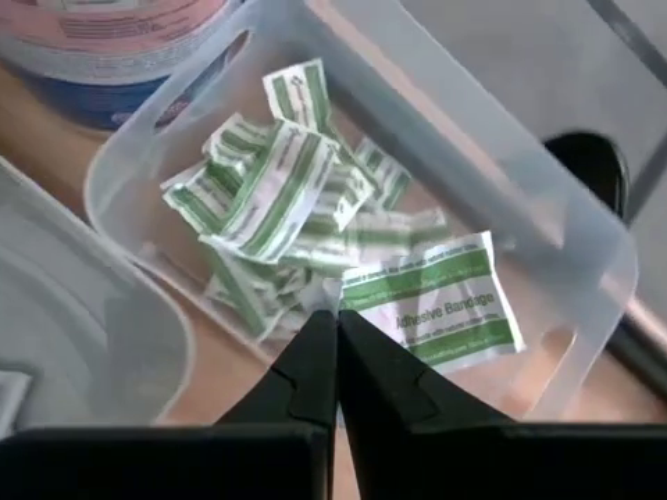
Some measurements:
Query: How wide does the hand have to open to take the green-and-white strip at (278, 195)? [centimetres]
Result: 3.5
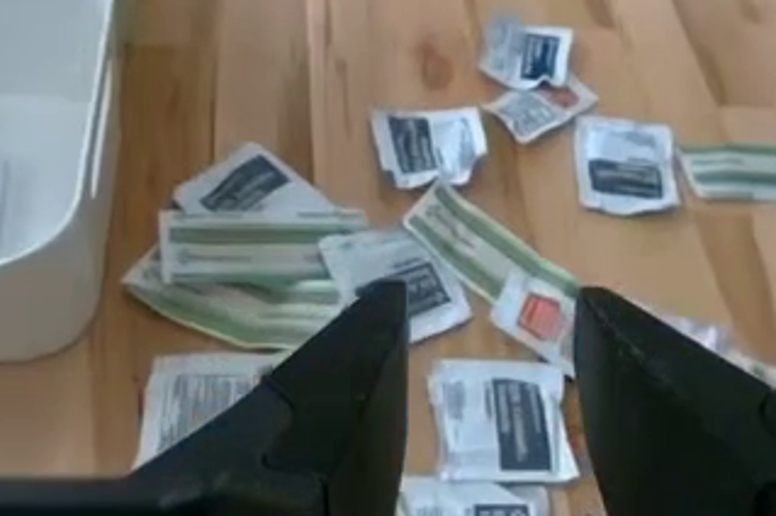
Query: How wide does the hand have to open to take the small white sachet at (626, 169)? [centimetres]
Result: 4.9
